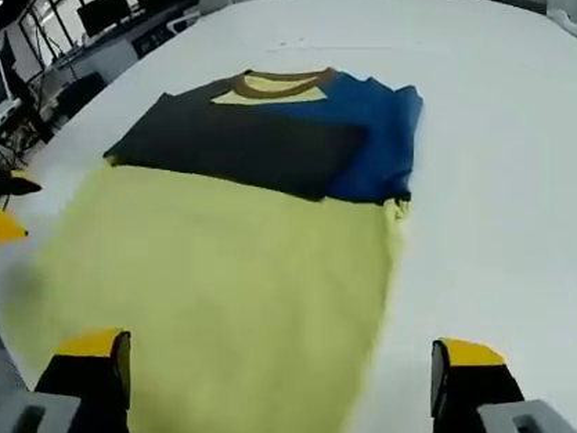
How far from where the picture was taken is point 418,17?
455mm

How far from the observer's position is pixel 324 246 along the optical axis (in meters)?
0.19

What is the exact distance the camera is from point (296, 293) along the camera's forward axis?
171 millimetres

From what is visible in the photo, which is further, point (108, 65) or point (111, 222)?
point (108, 65)

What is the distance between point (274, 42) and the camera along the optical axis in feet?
1.52

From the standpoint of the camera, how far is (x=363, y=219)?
19.3 centimetres

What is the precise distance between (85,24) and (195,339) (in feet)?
9.60

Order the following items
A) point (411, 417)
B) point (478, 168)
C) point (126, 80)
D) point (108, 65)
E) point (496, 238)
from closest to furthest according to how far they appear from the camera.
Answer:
1. point (411, 417)
2. point (496, 238)
3. point (478, 168)
4. point (126, 80)
5. point (108, 65)

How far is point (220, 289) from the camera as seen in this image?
0.18 metres

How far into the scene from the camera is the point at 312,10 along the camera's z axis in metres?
0.59

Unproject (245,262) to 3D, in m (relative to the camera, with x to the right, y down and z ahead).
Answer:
(-0.028, 0.031, 0.192)

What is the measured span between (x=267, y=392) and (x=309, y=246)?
9.4 centimetres

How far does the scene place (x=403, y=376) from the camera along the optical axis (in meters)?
0.13

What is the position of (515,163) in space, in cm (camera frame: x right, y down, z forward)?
(19.5, -4.3, 19.2)

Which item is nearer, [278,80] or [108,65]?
[278,80]

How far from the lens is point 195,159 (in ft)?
0.89

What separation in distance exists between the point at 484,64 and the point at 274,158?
1.106 ft

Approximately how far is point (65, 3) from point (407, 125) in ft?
18.81

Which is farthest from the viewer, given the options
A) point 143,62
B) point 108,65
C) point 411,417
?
point 108,65

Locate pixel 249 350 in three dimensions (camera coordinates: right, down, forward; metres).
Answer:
(-0.021, 0.077, 0.154)

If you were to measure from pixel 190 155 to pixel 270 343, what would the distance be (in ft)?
0.66

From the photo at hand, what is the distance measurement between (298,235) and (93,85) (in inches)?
102.02

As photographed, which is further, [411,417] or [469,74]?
[469,74]
